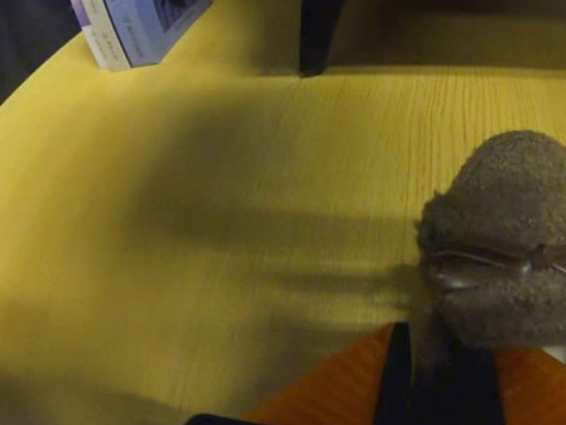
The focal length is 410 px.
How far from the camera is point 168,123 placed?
31.7cm

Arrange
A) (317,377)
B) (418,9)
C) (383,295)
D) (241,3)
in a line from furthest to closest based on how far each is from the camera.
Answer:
(241,3)
(418,9)
(383,295)
(317,377)

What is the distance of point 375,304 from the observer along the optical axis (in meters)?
0.184

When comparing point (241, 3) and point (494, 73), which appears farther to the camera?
point (241, 3)

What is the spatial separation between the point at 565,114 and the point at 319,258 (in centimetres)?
19.4

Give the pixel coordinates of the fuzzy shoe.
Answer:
(527,242)

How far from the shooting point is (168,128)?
0.312 metres

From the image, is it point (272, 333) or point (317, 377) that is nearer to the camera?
point (317, 377)

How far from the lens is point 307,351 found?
0.592ft

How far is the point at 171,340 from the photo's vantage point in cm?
20.3

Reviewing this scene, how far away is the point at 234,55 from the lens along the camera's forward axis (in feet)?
1.180

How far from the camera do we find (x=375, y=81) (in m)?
0.286

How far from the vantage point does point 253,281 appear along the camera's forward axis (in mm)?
211

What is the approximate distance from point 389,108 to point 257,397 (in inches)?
8.56

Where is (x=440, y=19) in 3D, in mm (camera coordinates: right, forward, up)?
(136, 327, 207)

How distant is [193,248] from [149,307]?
4.7cm

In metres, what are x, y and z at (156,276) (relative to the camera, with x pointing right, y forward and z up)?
(-0.075, 0.230, -0.042)

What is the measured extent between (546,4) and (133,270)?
0.468 metres
